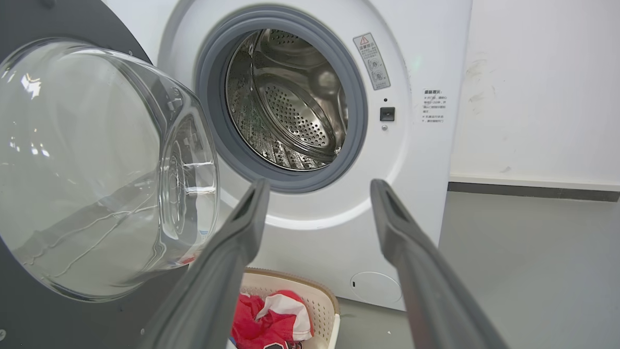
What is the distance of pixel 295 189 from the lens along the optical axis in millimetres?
532

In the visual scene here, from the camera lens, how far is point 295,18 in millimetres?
376

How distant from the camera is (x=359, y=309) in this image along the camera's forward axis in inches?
24.91

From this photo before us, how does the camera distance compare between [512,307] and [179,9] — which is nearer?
[179,9]

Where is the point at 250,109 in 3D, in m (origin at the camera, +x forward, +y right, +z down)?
(0.842, -0.196, -0.215)

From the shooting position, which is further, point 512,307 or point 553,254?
point 553,254

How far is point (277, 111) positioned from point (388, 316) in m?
0.69

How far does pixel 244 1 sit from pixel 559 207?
1153 mm

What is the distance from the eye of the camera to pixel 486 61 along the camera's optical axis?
2.582 feet

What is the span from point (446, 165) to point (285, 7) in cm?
34.1

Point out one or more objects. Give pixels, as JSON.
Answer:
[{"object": "door", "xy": [13, 321]}]

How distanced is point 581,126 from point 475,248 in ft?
1.78

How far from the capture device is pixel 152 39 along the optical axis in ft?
1.51

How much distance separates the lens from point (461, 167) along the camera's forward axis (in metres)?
0.96

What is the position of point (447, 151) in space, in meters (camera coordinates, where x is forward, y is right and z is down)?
(0.378, 0.206, -0.035)

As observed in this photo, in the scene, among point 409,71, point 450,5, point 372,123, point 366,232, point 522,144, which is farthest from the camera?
point 522,144

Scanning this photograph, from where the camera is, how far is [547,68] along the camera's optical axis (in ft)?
2.43

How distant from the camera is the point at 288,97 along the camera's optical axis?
33.49 inches
